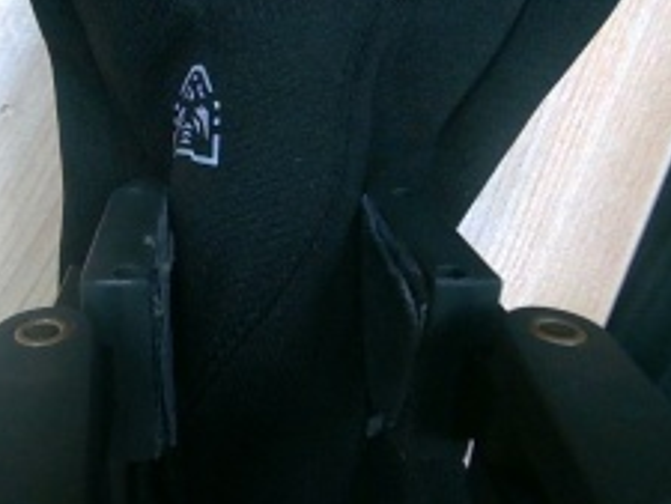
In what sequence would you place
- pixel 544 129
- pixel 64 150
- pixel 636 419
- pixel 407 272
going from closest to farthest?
pixel 636 419 → pixel 407 272 → pixel 64 150 → pixel 544 129

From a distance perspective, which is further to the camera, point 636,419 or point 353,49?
point 353,49

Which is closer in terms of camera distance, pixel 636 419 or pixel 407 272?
pixel 636 419

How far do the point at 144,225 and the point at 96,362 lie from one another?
0.03 meters

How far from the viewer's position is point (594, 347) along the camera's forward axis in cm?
7.8

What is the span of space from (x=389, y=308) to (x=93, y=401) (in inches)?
1.72

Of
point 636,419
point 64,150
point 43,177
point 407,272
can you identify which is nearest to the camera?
point 636,419

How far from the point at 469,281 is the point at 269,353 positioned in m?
0.03

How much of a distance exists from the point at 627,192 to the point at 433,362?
121mm

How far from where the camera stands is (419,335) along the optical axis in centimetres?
8.4

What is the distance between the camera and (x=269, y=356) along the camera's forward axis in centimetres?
9.8

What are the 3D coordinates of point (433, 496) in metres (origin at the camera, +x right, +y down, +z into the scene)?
(0.015, 0.038, 0.105)

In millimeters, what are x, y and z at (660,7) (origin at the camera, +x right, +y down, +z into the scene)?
(85, -66, 189)

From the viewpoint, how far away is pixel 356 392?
0.10 m

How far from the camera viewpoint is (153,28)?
0.09 metres

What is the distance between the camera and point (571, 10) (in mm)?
108

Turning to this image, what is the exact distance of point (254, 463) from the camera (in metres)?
0.10

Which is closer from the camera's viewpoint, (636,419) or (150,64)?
(636,419)

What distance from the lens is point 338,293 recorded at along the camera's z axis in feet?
0.33

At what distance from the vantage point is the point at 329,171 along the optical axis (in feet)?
0.31

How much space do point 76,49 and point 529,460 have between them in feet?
0.29

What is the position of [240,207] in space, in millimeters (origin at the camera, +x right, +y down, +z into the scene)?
(-14, -6, 92)
